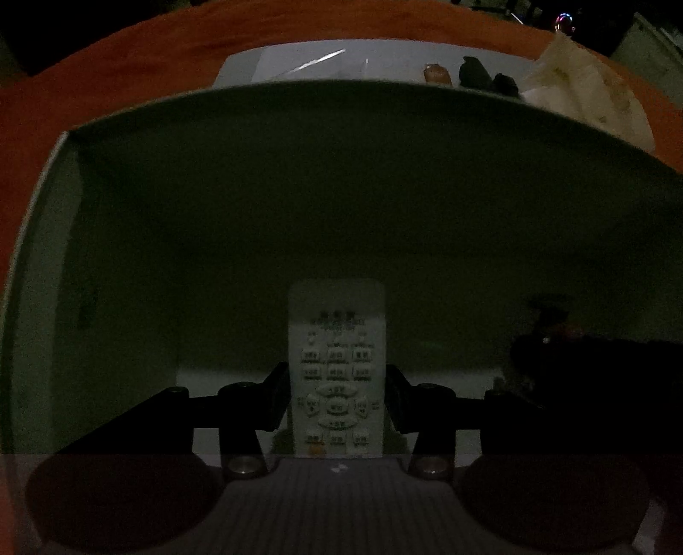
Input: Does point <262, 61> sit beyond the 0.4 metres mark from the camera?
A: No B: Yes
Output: A
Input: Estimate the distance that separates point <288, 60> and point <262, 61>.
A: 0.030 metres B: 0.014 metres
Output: A
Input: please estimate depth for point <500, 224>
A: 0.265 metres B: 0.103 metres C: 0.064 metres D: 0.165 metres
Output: D
